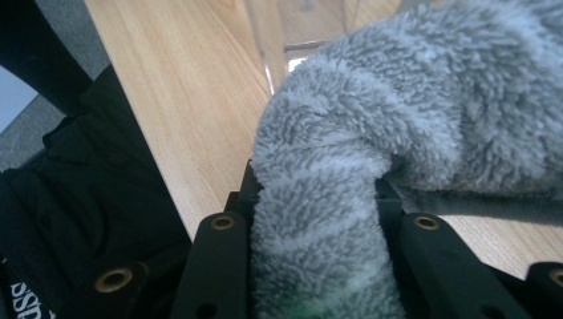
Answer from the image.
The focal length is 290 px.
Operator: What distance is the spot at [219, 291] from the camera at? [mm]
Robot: Estimated at 52 mm.
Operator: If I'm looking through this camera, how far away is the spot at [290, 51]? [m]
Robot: Its depth is about 0.196 m.
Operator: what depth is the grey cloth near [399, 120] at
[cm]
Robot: Approximately 7.8 cm.
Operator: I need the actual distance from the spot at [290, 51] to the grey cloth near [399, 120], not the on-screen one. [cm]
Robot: My estimate is 13.7 cm.
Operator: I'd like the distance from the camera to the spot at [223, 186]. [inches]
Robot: Estimated at 6.9 in.
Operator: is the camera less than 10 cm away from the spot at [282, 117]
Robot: yes
